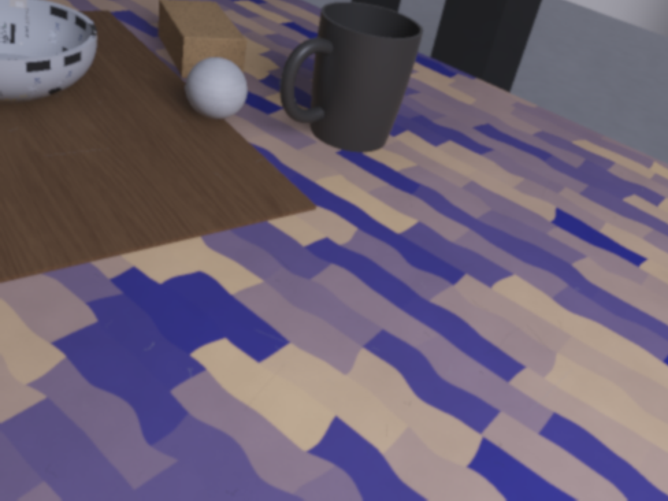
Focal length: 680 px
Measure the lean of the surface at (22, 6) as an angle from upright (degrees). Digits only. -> 5
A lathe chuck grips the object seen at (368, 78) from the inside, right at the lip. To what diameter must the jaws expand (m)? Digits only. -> 0.068
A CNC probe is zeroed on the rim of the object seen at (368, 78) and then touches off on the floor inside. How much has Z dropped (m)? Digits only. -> 0.082
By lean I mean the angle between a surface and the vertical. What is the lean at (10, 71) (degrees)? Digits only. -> 5
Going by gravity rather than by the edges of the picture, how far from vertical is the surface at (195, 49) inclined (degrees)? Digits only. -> 0
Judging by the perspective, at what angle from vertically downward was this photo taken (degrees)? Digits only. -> 55
